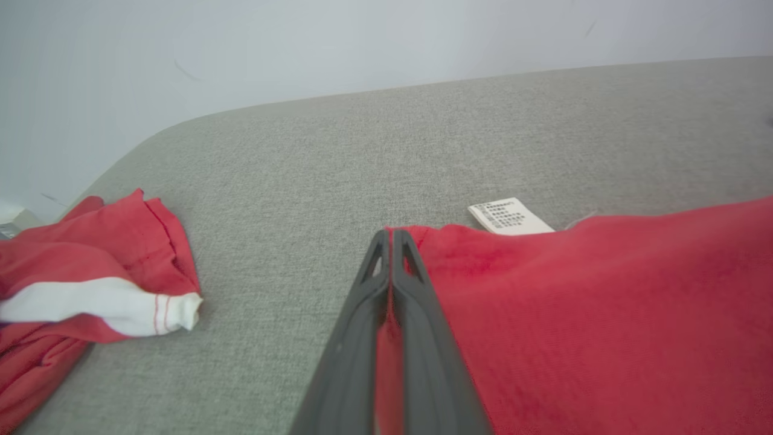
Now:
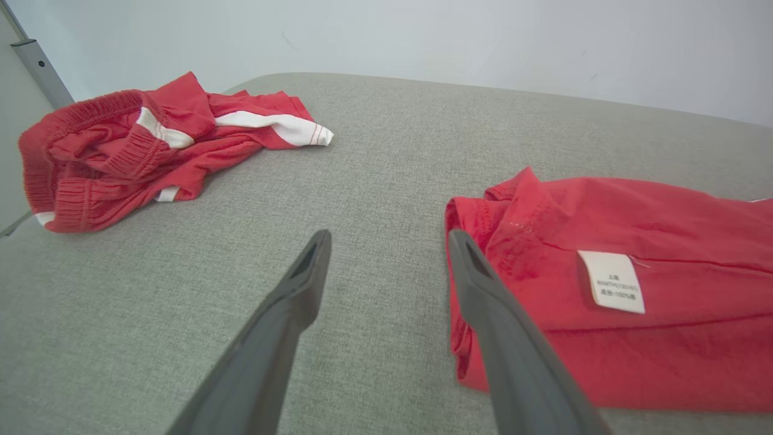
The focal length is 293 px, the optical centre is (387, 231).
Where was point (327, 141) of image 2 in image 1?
[187, 325]
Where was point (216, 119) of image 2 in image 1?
[2, 311]
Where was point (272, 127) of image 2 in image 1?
[86, 312]
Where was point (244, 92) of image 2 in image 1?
[88, 201]
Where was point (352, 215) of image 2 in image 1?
out of view
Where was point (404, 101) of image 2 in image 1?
[340, 151]
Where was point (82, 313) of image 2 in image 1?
out of view
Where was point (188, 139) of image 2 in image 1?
out of view
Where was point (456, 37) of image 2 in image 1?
[401, 16]
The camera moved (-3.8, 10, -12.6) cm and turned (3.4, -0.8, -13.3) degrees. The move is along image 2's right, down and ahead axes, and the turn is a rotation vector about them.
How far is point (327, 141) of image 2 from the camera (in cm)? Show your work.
Same point in image 1: (187, 325)
Lens distortion: small
Corrected for the turn = (187, 325) rotated by (-3.4, 0.8, 13.3) degrees = (171, 294)
Parallax in x = 171 - 327 = -156 px
Pixels from centre = 171 - 387 = -216 px
Depth = (focal length × move right - pixels from centre × move ahead) / parallax = (293 × (-3.8) - (-216) × (-12.6)) / (-156) = (-1113.4 - 2721.6) / (-156) = -3835 / (-156) = 24.6 cm
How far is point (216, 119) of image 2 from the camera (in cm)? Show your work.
Same point in image 1: (2, 311)
Lens distortion: too large to triangulate
Depth by eye ≈ 25.3 cm
